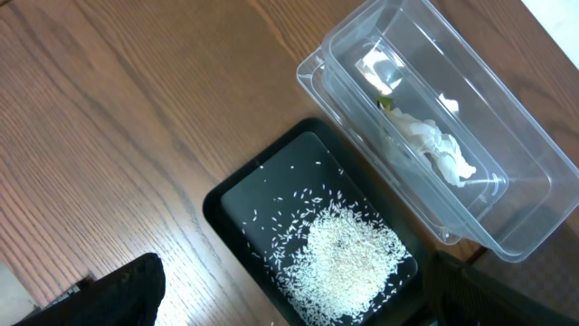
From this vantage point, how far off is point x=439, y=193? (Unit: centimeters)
32.4 centimeters.
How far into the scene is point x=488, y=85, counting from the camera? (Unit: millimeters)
335 millimeters.
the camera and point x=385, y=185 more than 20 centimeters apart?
Yes.
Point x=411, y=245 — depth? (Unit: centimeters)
40.3 centimeters.
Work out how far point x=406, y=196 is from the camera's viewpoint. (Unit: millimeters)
407 millimeters.
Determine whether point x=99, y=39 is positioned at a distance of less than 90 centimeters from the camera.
Yes.
